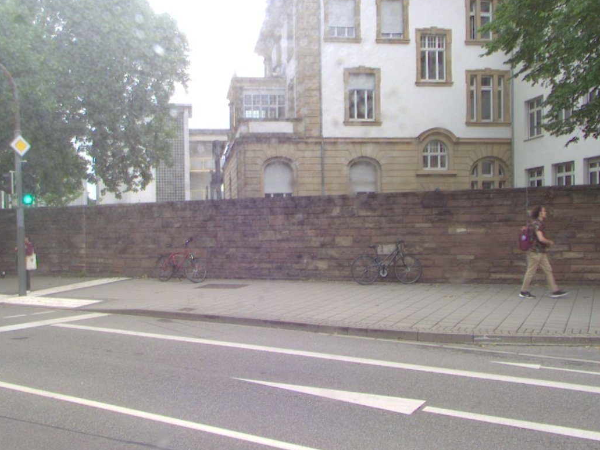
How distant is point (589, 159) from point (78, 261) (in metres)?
22.6

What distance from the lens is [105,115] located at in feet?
70.3

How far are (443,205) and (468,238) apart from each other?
0.97 metres

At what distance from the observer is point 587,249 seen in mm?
13729

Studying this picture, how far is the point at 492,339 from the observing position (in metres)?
8.48

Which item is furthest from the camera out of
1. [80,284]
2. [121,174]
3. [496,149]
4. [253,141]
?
[496,149]

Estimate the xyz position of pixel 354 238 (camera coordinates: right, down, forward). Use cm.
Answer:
(141, 35, 1536)

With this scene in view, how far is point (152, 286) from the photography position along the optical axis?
49.9 ft

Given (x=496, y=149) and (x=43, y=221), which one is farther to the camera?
(x=496, y=149)

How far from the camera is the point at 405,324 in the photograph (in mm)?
9483

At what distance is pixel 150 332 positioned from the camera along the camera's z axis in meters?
9.10

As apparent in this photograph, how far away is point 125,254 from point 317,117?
16124mm

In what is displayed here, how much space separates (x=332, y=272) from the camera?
15526 millimetres

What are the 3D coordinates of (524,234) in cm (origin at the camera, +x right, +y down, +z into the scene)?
(450, 20, 1200)

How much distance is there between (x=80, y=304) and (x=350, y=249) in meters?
6.99

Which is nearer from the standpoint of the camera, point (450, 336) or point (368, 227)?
point (450, 336)

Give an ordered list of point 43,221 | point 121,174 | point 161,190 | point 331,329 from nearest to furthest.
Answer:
point 331,329 → point 43,221 → point 121,174 → point 161,190

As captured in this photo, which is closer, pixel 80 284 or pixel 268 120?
pixel 80 284

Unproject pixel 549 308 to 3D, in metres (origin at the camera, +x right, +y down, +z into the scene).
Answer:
(4.53, 1.47, 10.86)

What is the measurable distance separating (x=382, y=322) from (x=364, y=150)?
22.6m

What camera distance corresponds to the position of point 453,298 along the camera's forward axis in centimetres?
1213

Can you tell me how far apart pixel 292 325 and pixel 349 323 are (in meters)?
0.95

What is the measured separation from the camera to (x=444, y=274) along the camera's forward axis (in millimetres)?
14681
